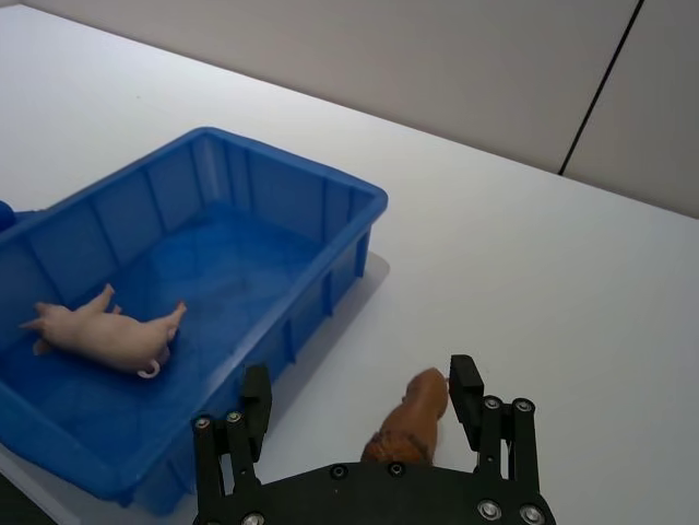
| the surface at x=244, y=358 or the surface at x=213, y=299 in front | the surface at x=244, y=358 |
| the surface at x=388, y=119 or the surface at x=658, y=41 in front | the surface at x=658, y=41 |
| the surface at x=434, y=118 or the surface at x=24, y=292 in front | the surface at x=24, y=292 |
